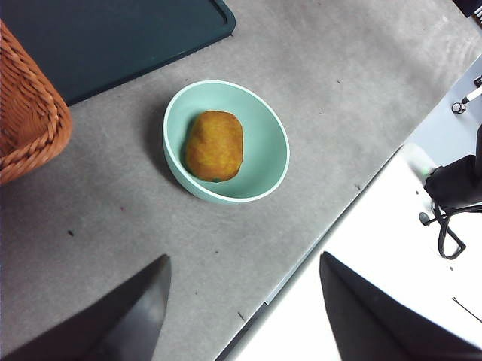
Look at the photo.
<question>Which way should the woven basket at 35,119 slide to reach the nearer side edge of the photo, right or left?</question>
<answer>left</answer>
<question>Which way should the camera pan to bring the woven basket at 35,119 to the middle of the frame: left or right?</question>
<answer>left</answer>
